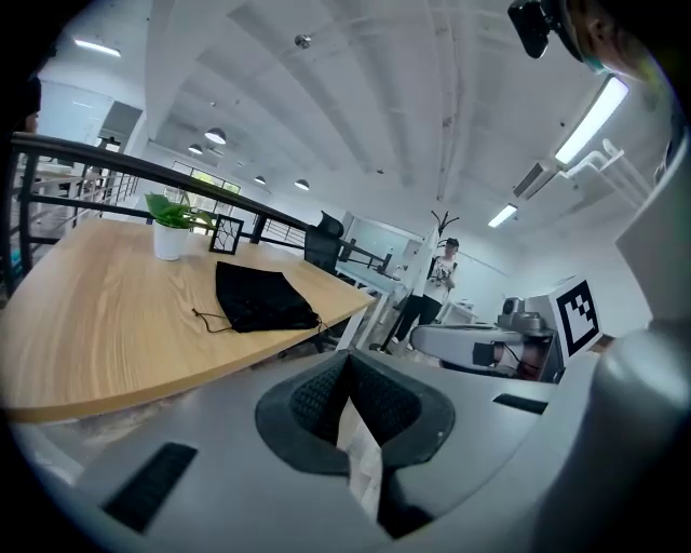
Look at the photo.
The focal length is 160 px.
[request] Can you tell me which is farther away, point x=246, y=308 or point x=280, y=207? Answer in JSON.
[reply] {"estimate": "point x=280, y=207"}
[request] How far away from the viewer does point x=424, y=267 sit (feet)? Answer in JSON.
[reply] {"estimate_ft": 4.5}
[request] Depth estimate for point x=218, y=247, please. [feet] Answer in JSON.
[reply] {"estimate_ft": 1.8}
